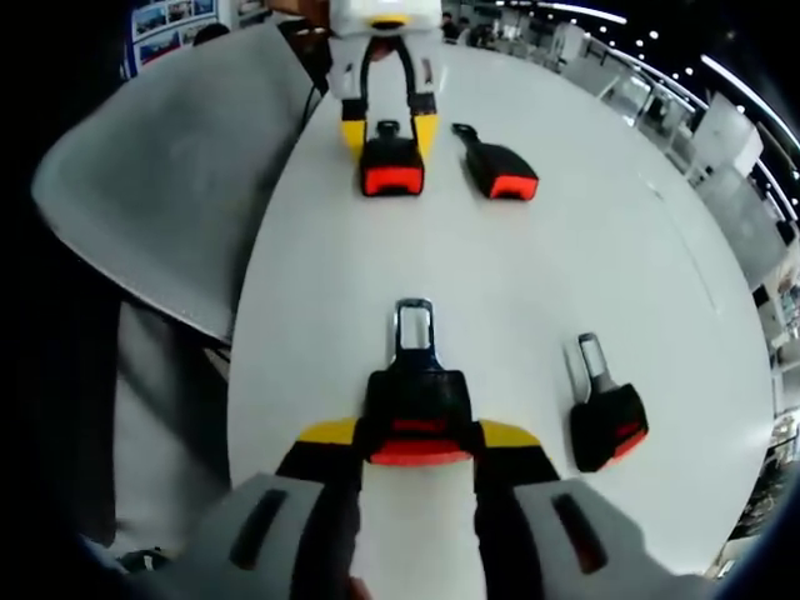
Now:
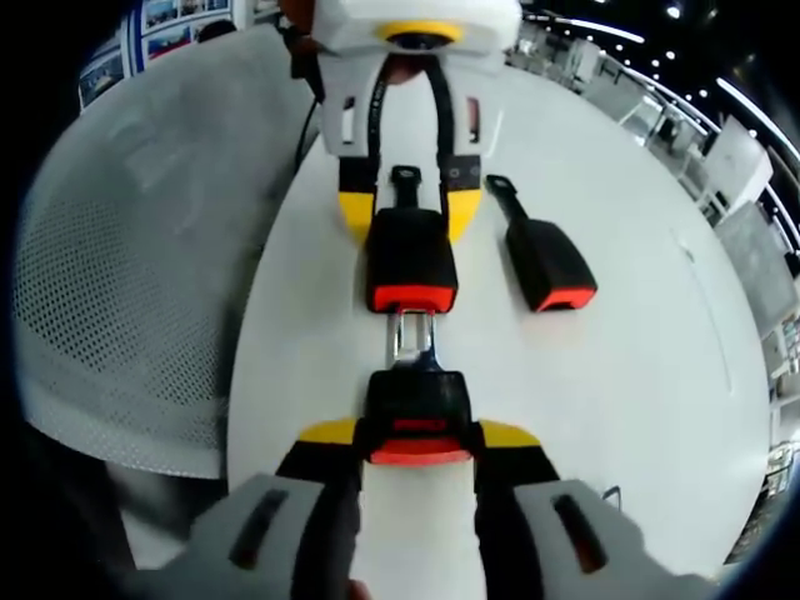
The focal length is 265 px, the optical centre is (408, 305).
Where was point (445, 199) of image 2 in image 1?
[414, 123]
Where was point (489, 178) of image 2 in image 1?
[454, 125]
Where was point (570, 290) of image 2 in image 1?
[513, 178]
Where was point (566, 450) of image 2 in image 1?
[532, 296]
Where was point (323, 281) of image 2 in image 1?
[327, 187]
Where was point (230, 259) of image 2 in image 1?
[253, 186]
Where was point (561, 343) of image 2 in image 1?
[515, 221]
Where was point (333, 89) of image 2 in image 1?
[338, 60]
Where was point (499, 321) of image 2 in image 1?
[460, 204]
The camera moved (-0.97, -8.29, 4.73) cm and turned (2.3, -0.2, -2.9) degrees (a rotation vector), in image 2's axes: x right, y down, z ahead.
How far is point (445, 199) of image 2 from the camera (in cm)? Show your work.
In image 1: (414, 123)
Lens distortion: too large to triangulate
Depth ≈ 14.9 cm
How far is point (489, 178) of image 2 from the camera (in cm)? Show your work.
In image 1: (454, 125)
Lens distortion: too large to triangulate
Depth ≈ 23.1 cm
